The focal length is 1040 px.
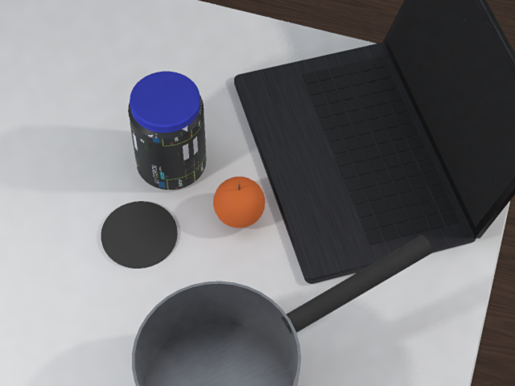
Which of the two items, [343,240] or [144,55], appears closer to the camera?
[343,240]

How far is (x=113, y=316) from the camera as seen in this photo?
117.4 cm

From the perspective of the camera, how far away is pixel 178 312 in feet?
3.664

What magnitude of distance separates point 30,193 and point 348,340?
1.380ft

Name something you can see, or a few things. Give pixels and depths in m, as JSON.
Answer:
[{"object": "laptop", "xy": [389, 137], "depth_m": 1.297}]

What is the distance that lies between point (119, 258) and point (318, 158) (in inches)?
10.68

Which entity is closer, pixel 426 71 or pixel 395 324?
pixel 395 324

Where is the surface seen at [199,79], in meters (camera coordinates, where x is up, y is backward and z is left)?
(0.148, -1.359, 0.076)

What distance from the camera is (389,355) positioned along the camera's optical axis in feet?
3.781

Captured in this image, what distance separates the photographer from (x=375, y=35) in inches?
94.47

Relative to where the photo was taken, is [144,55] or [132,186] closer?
[132,186]

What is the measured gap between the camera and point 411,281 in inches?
47.32

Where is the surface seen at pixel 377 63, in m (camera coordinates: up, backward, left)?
(0.169, -1.360, -0.157)

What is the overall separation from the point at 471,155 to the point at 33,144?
535 mm

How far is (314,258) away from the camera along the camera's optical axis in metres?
1.203

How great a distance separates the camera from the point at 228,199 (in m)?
1.198

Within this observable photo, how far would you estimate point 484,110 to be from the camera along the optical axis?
3.885 ft

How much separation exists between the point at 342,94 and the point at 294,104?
0.064m
